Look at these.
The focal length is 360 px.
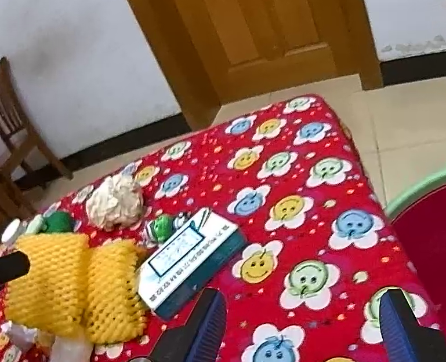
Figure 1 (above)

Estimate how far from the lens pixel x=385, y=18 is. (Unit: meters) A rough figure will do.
1.3
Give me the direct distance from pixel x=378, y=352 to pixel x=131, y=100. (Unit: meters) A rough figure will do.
1.9
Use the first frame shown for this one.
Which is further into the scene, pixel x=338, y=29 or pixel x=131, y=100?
pixel x=131, y=100
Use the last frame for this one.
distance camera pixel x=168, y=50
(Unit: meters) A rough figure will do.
1.6
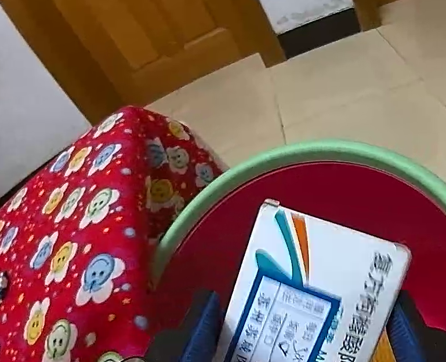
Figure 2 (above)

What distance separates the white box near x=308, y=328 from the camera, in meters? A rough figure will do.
0.1
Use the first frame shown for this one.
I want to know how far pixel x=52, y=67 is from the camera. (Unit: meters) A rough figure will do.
1.8
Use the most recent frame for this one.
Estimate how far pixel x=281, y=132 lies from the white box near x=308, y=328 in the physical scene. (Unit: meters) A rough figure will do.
1.1
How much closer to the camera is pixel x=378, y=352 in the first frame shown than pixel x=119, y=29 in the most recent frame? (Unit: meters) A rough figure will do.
1.4
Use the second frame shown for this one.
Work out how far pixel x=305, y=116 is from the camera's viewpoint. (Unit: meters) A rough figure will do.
1.2
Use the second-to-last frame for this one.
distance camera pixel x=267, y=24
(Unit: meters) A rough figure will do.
1.6
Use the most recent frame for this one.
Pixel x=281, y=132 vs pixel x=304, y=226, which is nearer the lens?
pixel x=304, y=226
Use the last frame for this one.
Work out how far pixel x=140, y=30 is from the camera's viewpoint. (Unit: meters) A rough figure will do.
1.6
